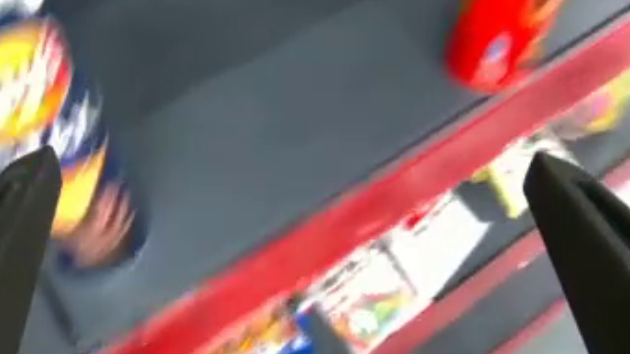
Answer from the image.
what is distance of the surface at column 218, row 306 to the camera
(1) 14.4 inches
(2) 21.5 inches
(3) 9.6 inches
1

Estimate the real-world distance between the surface at column 487, row 323 and the surface at column 518, row 34.
(1) 23.1 inches
(2) 35.8 inches
(3) 14.8 inches
2

What is the distance between the camera and the surface at column 487, row 323?
(1) 87.7 inches
(2) 160.5 inches
(3) 48.0 inches
3

At what distance from the camera does the surface at column 518, row 34 appear?
(1) 9.0 inches
(2) 16.4 inches
2

